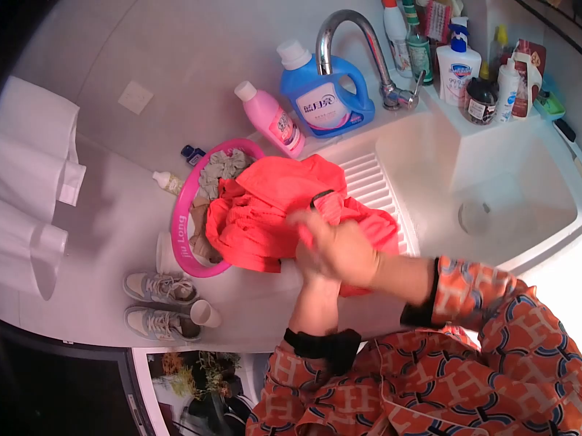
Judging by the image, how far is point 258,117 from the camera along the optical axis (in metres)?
0.441

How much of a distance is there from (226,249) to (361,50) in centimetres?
55.8

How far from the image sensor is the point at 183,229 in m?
0.601

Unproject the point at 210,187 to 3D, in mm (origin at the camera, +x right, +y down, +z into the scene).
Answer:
(-234, -89, 612)

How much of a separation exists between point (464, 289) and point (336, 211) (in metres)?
0.224

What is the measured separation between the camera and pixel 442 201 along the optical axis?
1.655ft

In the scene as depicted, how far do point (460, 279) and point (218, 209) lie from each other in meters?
0.523

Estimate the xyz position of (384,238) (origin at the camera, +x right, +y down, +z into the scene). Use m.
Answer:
(0.142, 0.031, 0.319)

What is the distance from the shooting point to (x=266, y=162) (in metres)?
0.453

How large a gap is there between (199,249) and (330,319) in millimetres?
420

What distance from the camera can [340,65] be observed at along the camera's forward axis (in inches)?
14.54

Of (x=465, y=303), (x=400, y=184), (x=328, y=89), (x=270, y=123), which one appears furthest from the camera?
(x=400, y=184)

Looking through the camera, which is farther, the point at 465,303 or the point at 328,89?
the point at 328,89

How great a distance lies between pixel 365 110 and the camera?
46.1 cm

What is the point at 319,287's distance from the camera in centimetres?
29.7

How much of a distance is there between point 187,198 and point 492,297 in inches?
28.55

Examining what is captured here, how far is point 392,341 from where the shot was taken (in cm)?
27.8

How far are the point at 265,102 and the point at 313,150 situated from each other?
186mm

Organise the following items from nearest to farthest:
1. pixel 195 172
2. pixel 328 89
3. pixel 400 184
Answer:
pixel 328 89 < pixel 400 184 < pixel 195 172

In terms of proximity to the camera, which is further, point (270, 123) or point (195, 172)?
point (195, 172)

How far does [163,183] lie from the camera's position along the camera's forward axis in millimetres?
685

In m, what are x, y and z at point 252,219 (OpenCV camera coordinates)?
(-0.071, 0.003, 0.409)
